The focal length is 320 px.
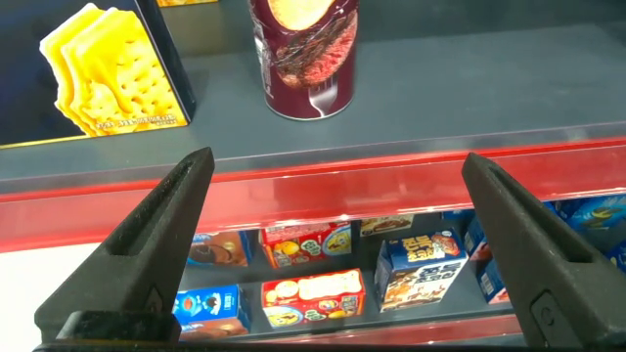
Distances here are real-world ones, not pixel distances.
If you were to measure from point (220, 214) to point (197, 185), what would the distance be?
0.322 feet

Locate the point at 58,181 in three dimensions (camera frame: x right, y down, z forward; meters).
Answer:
(-0.159, 0.001, 0.198)

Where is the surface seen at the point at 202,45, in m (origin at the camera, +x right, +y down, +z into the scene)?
(-0.101, -0.123, 0.291)

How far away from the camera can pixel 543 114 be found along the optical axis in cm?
21.1

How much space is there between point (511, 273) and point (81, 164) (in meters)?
0.236

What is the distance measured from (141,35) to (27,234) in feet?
0.483

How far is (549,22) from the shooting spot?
29.1 centimetres

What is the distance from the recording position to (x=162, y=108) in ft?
0.686

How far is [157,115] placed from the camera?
212 millimetres

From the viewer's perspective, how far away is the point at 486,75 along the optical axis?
24.1 centimetres

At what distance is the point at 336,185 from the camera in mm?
198

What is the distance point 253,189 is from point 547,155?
7.19 inches

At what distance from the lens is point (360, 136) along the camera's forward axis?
0.674 feet

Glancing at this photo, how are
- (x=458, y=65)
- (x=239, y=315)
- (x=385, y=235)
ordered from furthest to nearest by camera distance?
(x=385, y=235)
(x=239, y=315)
(x=458, y=65)

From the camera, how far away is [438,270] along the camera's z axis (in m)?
0.424

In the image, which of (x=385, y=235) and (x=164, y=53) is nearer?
(x=164, y=53)

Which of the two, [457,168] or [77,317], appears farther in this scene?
[457,168]

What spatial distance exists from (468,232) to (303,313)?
31.8 centimetres

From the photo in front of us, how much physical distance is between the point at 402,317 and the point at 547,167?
384 millimetres

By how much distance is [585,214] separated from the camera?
53.7cm

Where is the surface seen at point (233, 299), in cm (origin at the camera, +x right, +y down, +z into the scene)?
(-11.4, 17.1, 45.6)

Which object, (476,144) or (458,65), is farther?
(458,65)

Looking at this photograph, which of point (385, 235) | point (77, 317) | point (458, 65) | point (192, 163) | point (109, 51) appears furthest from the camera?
point (385, 235)
